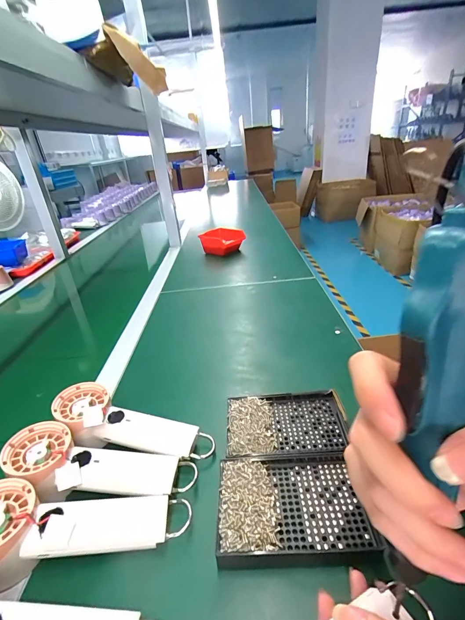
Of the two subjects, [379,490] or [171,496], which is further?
[171,496]

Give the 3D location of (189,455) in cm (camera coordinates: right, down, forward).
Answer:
(-4.8, 16.1, 34.3)

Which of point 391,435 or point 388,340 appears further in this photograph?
point 388,340

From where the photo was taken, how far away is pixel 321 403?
1.286 feet

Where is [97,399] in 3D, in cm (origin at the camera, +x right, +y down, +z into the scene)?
(-17.1, 11.2, 39.1)

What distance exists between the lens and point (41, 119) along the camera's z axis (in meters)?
1.119

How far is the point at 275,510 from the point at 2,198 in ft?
6.332

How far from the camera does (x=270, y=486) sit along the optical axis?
0.305m

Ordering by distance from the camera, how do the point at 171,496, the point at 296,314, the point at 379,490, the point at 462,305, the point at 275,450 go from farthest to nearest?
the point at 296,314, the point at 275,450, the point at 171,496, the point at 379,490, the point at 462,305

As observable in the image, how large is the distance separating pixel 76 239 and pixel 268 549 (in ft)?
4.918

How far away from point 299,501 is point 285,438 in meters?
0.071

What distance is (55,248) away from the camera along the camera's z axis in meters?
1.198

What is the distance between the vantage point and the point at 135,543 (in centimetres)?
26.8

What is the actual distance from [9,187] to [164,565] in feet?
6.328

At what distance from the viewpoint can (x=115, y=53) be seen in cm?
61.4

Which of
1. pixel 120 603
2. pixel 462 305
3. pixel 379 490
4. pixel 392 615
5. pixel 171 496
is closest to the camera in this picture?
pixel 462 305

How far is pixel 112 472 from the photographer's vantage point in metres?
0.320

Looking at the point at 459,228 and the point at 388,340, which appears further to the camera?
the point at 388,340

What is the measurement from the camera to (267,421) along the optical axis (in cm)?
37.2

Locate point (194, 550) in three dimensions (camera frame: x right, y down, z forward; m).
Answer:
(-0.034, 0.217, 0.279)

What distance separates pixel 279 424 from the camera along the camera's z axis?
0.369 m

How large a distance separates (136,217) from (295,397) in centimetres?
235.2

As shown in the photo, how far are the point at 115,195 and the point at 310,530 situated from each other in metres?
2.639
